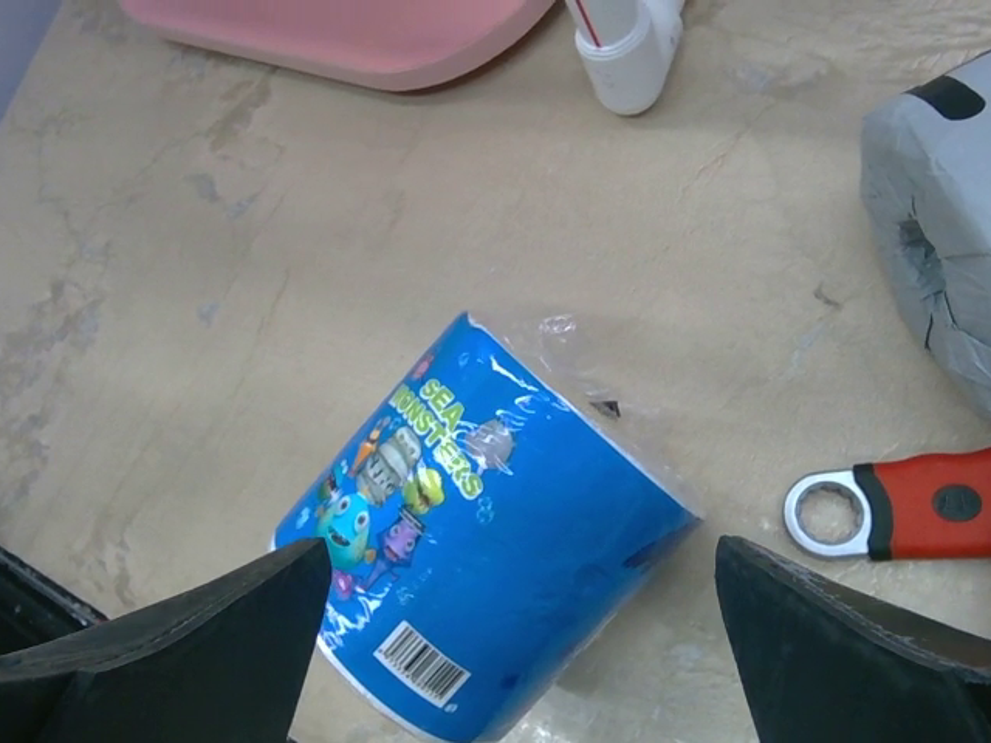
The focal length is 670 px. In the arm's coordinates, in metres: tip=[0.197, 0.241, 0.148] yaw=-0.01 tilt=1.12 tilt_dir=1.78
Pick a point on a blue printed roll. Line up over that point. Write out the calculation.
Blue printed roll: at (494, 525)
Going straight down, the gripper lands at: (587, 560)
Offset right in the picture ≈ -0.022 m
Offset up in the picture ≈ 0.009 m
Picture right, in the arm's axes = (cos(yaw), sin(yaw)) = (cos(-0.01), sin(-0.01)) = (1.000, -0.010)
Picture up, in the arm's axes = (-sin(yaw), cos(yaw)) = (0.010, 1.000)
Move = offset right × picture right + offset up × picture up = -0.022 × (1.000, -0.010) + 0.009 × (0.010, 1.000) = (-0.022, 0.009) m
Target = tip + move = (0.197, 0.241) + (-0.022, 0.009) = (0.175, 0.250) m
Length of the move = √((-0.022)² + 0.009²) = 0.024 m
Lined up before moving (within 0.02 m)? 0.024 ≥ 0.02, so no
